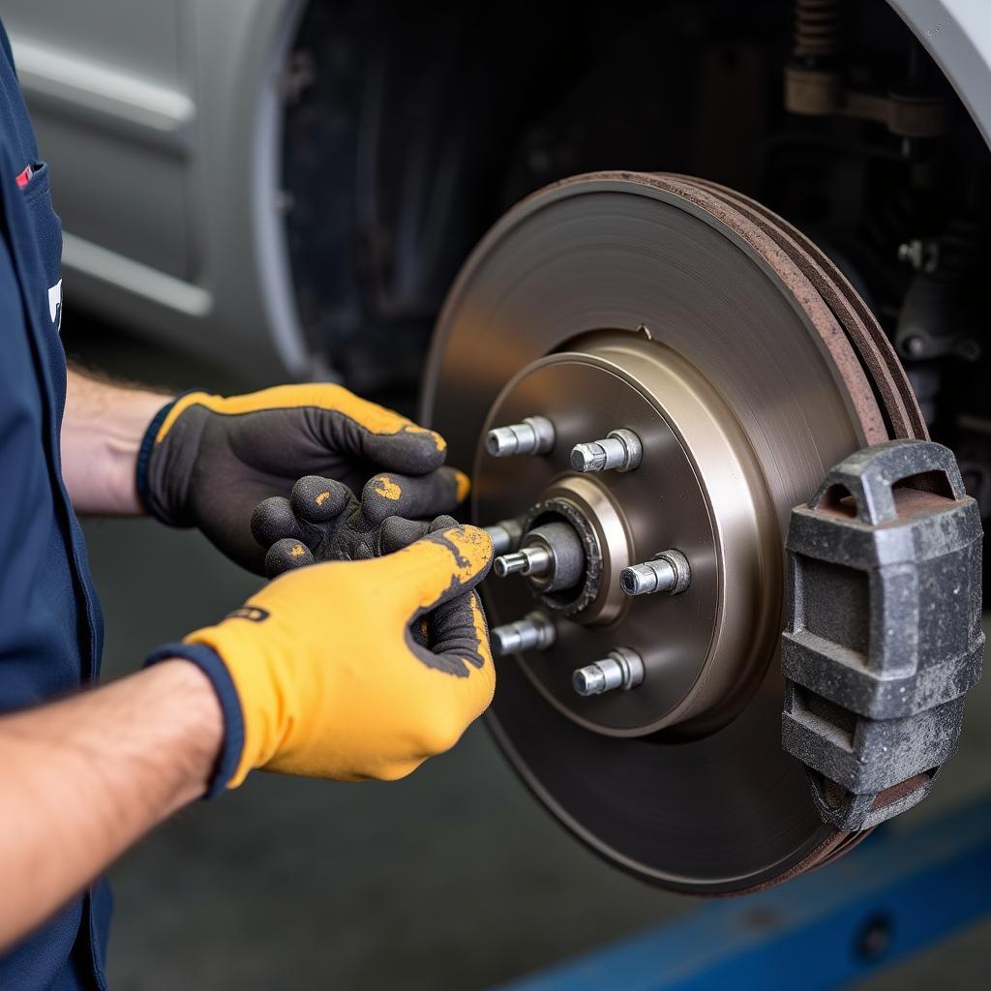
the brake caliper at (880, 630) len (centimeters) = 15.9
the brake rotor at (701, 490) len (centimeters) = 32.6
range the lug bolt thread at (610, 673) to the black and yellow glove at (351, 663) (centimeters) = 14.7
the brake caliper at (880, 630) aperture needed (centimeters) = 7.9
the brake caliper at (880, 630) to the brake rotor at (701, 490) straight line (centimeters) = 12.1
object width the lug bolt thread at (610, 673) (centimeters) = 1.5
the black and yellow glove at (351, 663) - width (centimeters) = 11.5
